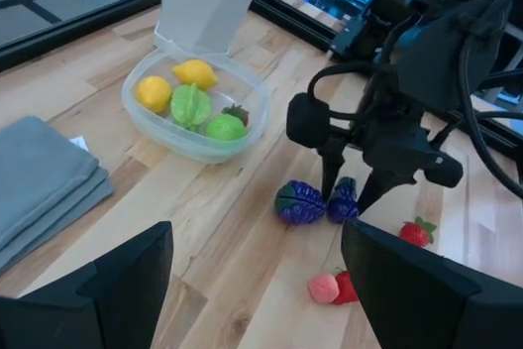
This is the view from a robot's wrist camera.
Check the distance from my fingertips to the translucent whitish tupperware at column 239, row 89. 424 millimeters
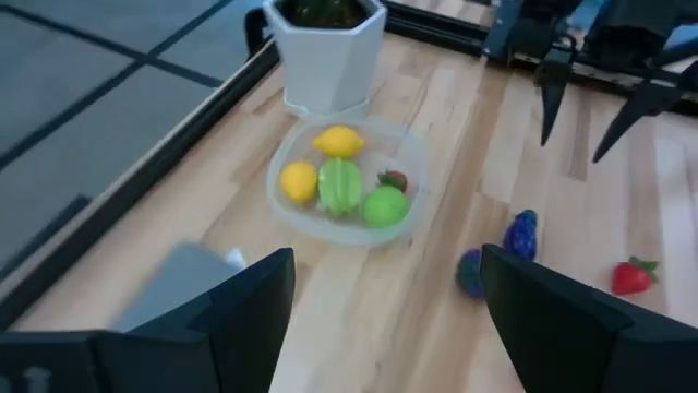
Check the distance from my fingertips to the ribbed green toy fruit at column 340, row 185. 276 millimeters
